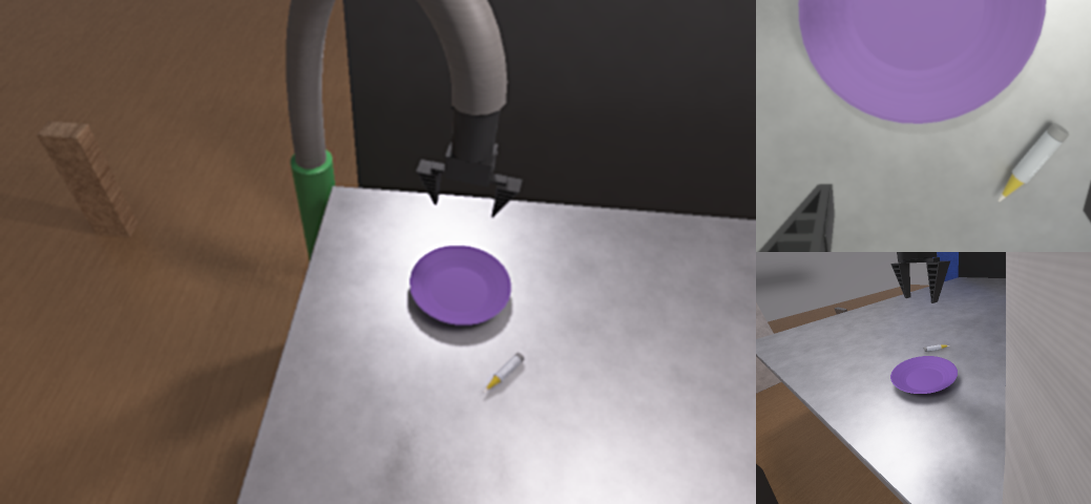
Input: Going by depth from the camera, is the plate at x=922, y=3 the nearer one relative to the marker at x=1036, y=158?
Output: Yep
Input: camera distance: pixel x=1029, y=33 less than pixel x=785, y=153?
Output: Yep
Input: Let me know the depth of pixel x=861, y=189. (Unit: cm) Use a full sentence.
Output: Seen from the camera, pixel x=861, y=189 lies at a depth of 39.3 centimeters.
